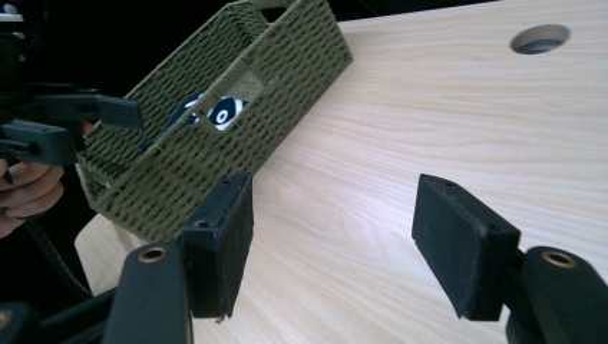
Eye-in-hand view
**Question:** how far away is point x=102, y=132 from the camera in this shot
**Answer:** The range from the camera to point x=102, y=132 is 508 mm.

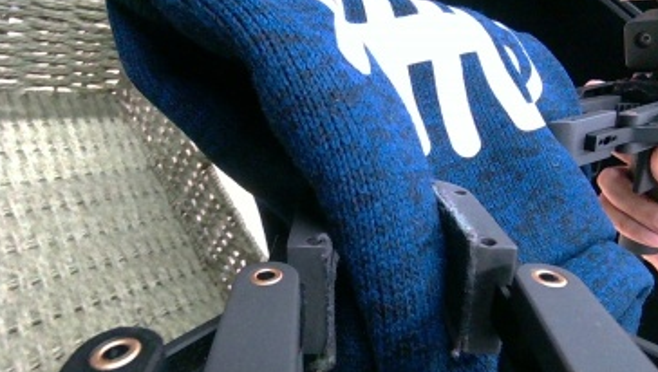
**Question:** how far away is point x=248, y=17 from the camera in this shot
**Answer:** The range from the camera to point x=248, y=17 is 80 mm.

